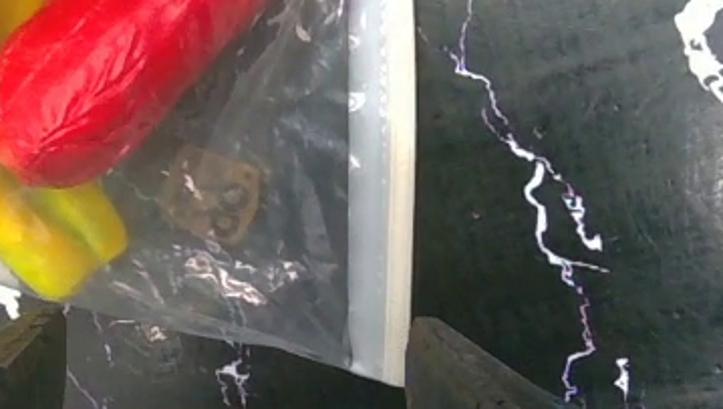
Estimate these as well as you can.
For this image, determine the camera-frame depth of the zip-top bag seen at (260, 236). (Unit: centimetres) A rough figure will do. 20 centimetres
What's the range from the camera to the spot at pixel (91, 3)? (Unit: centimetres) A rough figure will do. 15 centimetres
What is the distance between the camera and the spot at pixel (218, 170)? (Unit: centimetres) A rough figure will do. 20 centimetres
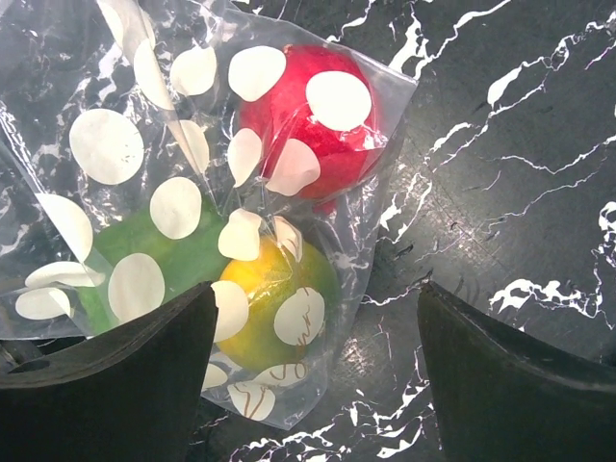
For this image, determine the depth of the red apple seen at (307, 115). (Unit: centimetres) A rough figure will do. 18 centimetres
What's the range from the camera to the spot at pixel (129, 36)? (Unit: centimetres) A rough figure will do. 19 centimetres
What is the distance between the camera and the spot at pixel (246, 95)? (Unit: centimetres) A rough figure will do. 19 centimetres
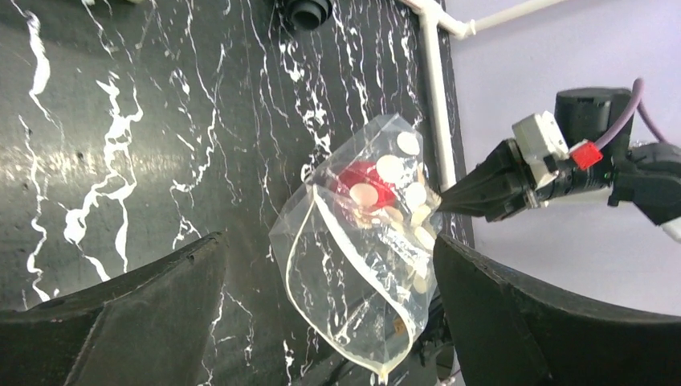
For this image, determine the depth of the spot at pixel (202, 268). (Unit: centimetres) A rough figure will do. 12 centimetres
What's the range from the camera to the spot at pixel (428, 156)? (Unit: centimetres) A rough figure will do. 64 centimetres
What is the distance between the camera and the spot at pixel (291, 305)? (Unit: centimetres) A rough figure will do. 35 centimetres
